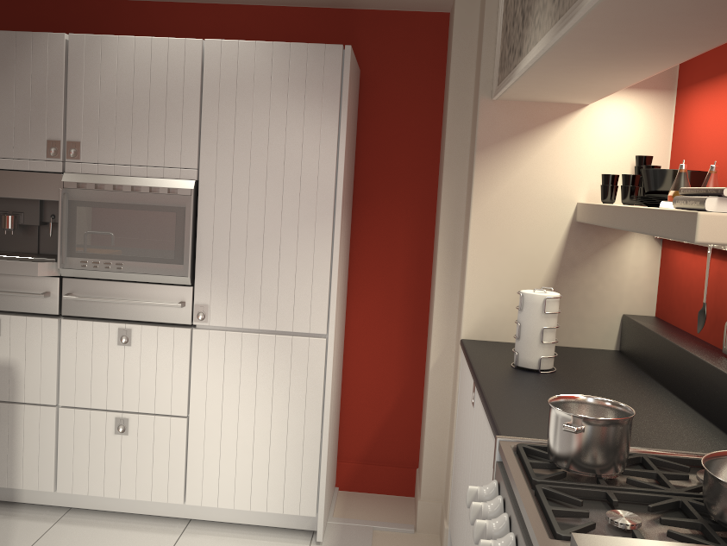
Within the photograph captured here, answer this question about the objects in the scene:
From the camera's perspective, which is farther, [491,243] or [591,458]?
[491,243]

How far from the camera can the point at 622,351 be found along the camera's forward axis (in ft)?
11.0

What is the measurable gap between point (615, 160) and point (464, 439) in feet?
4.45

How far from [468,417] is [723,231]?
1.29 metres

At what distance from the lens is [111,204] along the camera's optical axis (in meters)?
3.40

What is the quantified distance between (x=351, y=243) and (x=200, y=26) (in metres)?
1.42

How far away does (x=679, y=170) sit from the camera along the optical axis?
253 centimetres

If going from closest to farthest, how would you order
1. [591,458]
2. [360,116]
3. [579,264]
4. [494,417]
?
[591,458], [494,417], [579,264], [360,116]

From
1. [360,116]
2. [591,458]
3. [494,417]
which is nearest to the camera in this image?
[591,458]

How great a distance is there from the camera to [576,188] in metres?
3.35

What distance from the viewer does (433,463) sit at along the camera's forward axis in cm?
379

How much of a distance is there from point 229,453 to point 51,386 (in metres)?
0.89

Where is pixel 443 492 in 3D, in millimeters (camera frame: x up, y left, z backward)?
(-1080, -393, -3807)

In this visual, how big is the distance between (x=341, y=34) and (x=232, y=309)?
1.60m

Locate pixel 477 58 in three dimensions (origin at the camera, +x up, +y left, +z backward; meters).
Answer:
(0.99, -0.52, -3.52)

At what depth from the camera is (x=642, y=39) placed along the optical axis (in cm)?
192

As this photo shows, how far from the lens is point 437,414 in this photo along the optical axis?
3765 millimetres

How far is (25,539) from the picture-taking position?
3.41 m

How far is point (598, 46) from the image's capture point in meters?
2.04

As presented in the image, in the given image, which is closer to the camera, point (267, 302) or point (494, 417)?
point (494, 417)

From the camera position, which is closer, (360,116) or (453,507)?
(453,507)

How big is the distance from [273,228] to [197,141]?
515mm

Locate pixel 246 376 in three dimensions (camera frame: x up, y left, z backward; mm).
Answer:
(-471, 535, -3481)
